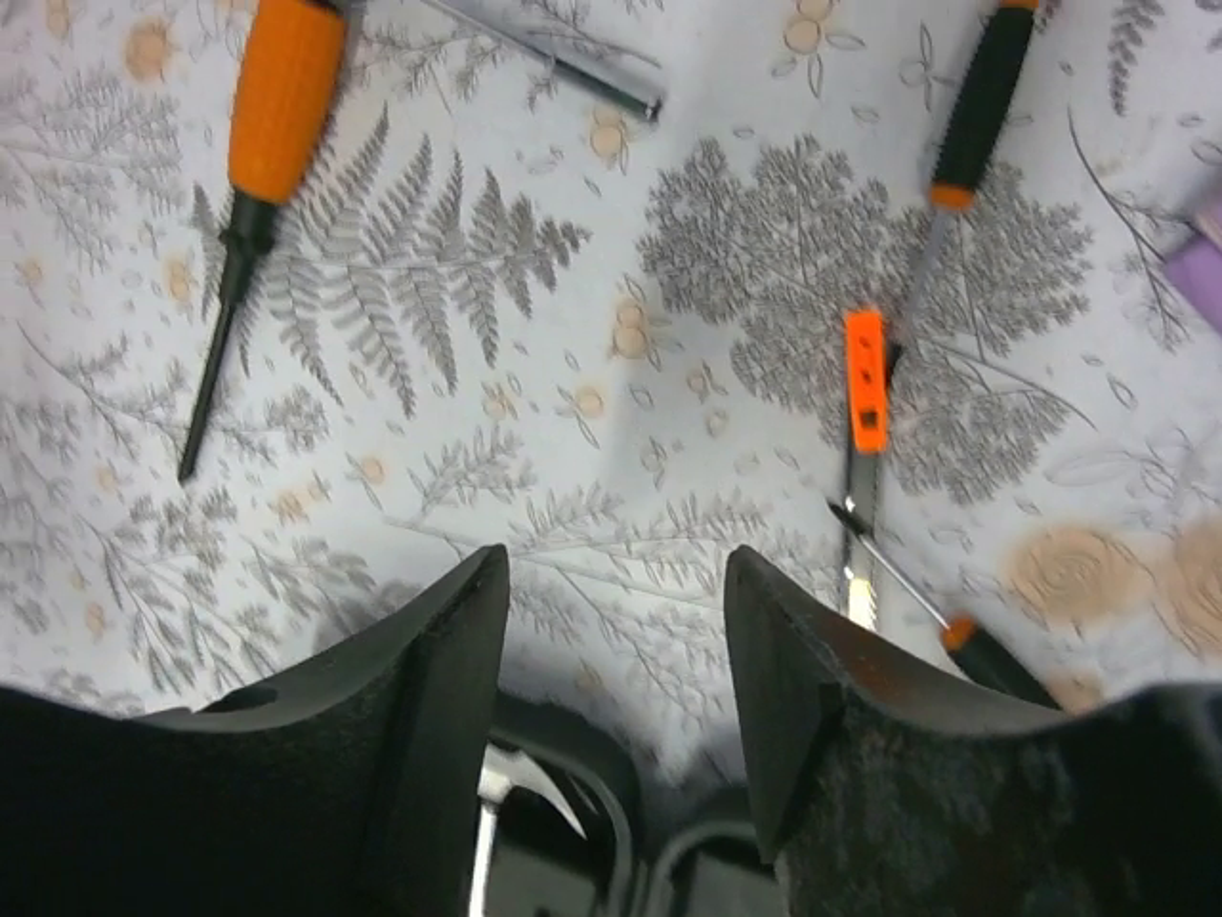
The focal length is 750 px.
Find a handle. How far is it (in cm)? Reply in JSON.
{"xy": [990, 81], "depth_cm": 18.2}
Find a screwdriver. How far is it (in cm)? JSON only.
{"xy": [294, 46], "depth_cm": 22.3}
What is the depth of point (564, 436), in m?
0.24
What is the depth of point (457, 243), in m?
0.24
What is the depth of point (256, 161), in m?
0.24
